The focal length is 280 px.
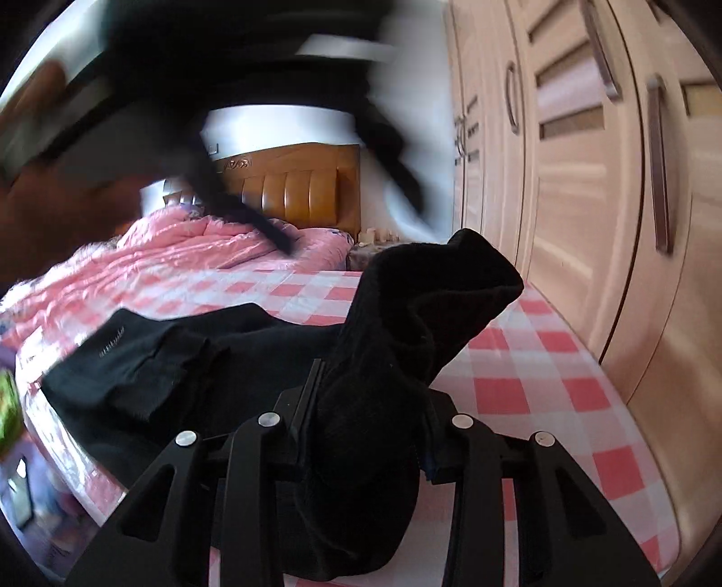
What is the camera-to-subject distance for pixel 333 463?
0.258ft

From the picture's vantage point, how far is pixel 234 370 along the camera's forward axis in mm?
281

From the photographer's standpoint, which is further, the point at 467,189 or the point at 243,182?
the point at 243,182

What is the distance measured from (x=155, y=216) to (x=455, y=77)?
6.932 ft

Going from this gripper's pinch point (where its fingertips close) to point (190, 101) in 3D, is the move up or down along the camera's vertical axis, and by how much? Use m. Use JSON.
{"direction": "up", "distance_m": 0.113}

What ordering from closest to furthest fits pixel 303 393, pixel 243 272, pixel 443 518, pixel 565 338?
pixel 303 393
pixel 443 518
pixel 565 338
pixel 243 272

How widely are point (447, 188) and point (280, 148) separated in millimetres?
1181

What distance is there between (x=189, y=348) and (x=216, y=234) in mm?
1421

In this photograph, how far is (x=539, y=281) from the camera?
507mm

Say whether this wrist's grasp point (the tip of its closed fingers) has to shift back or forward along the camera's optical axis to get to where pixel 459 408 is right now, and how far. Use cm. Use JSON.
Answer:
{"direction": "forward", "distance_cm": 11.5}

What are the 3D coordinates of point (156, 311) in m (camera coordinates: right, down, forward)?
(-0.413, 0.022, 0.446)

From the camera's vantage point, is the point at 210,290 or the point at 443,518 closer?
the point at 443,518

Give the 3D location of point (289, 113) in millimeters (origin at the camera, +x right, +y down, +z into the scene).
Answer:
(-534, -1351, 1636)

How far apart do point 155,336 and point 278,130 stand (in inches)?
76.29

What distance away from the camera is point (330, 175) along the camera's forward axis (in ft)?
5.405

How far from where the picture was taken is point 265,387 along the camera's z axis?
258 millimetres

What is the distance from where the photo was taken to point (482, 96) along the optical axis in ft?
2.512

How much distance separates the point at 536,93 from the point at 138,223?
7.162 feet

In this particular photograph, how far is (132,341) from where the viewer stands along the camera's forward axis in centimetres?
29.0

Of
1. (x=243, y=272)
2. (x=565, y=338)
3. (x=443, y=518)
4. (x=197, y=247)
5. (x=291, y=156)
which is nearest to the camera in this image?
(x=443, y=518)

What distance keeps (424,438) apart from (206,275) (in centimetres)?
69.8

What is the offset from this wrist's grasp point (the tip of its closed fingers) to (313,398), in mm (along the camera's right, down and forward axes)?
(-18, -4, -40)

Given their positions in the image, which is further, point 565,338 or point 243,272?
point 243,272

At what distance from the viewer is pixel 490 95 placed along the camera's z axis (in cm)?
67.6

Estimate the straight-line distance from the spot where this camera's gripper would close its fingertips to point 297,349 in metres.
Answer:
0.195

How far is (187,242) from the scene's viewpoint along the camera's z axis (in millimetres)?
1268

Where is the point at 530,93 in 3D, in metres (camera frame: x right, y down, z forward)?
(0.362, -0.448, 0.397)
